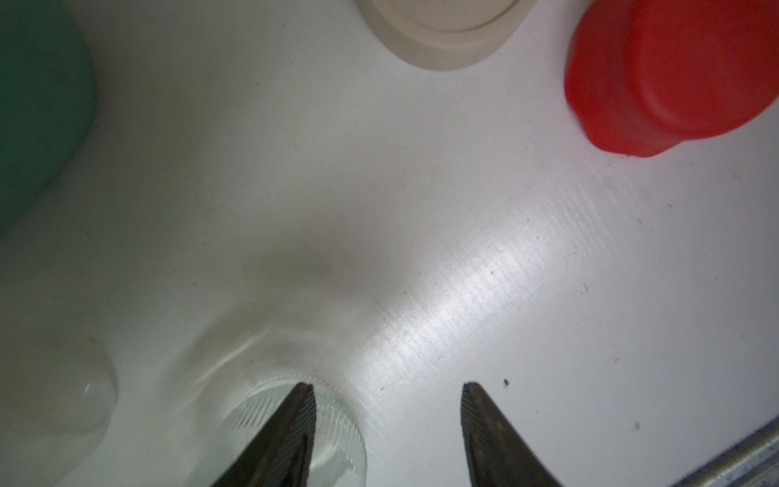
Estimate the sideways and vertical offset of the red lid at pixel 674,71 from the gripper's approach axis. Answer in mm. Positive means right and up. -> [101, 96]
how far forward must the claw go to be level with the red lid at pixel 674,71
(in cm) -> 4.8
